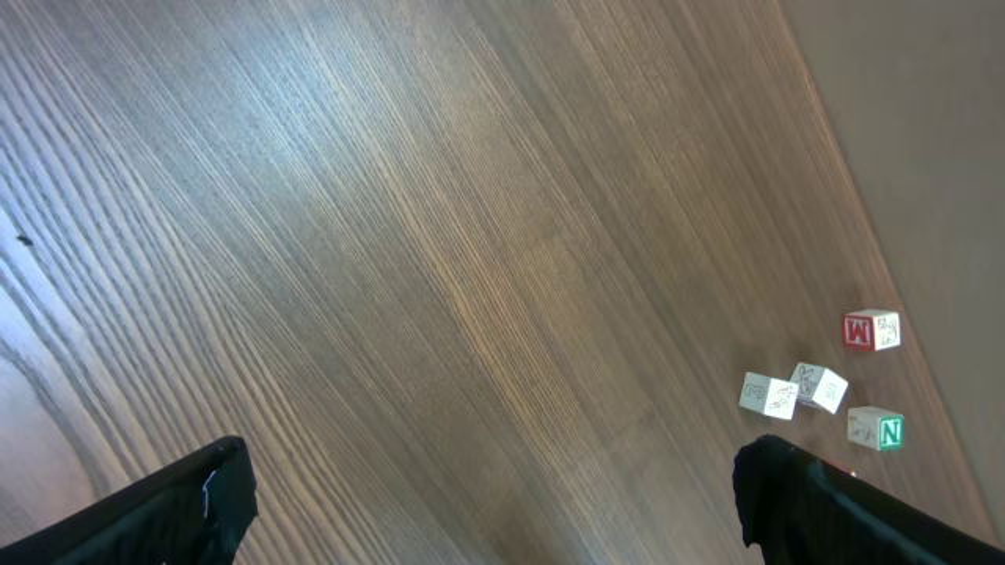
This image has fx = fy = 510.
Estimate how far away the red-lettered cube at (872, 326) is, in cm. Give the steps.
Real size: about 3.6 cm
Opposite edges: (872, 309), (872, 350)
Apparent size = 350 - 309 = 41 px
Depth = focal length * real size / apparent size = 510 * 3.6 / 41 = 44.8 cm
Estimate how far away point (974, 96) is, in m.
0.41
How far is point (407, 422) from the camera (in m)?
0.35
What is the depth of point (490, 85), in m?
0.37
